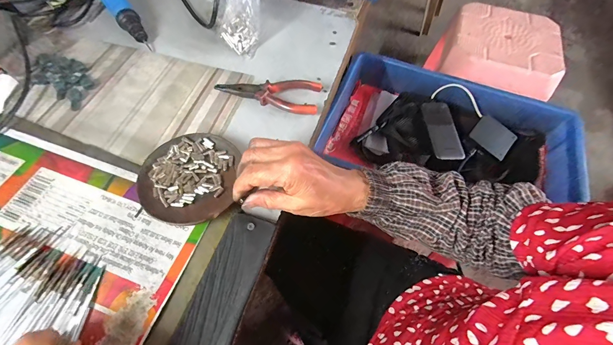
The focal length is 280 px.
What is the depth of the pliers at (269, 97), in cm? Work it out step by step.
Opposite edges: (216, 84), (325, 91)
Real size parallel to the image plane ≈ 15.4 cm
Apparent size = √((325 − 216)² + (91 − 84)²) = 109 px
Distance from the camera = focal length × real size / apparent size = 280 × 15.4 / 109 = 39.6 cm
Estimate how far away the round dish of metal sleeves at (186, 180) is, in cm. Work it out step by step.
Opposite edges: (137, 178), (236, 178)
Real size parallel to the image plane ≈ 11.4 cm
Apparent size = 236 − 137 = 99 px
Distance from the camera = focal length × real size / apparent size = 280 × 11.4 / 99 = 32.2 cm
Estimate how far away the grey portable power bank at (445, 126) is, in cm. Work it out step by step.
Opposite edges: (432, 100), (452, 160)
Real size parallel to the image plane ≈ 11.7 cm
Apparent size = √((452 − 432)² + (160 − 100)²) = 63 px
Distance from the camera = focal length × real size / apparent size = 280 × 11.7 / 63 = 52.0 cm
